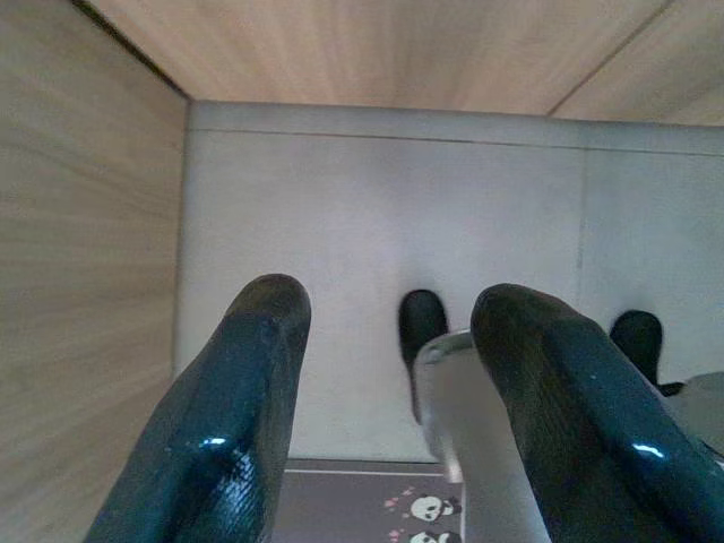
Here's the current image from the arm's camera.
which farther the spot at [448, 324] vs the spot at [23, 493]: The spot at [448, 324].
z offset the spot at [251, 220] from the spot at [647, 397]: 0.605 metres.
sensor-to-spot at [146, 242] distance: 0.565 metres.
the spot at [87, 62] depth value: 0.435 metres.
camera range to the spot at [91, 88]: 0.442 metres.
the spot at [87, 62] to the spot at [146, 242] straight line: 0.210 metres.
